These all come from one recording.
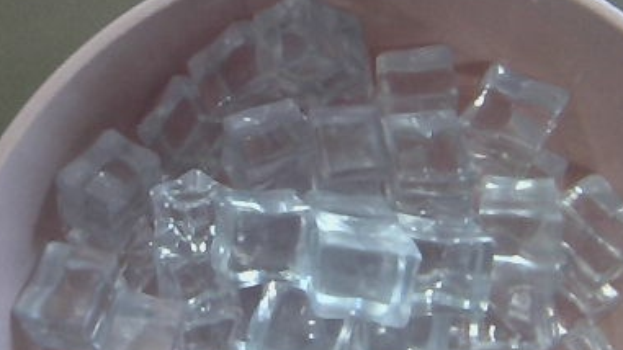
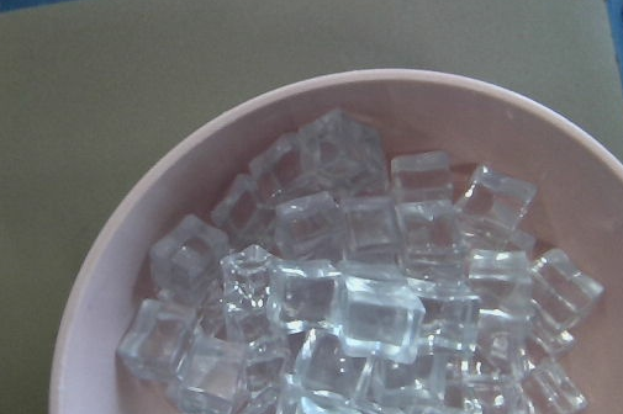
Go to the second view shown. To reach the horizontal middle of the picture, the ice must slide right.
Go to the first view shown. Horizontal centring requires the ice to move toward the right.
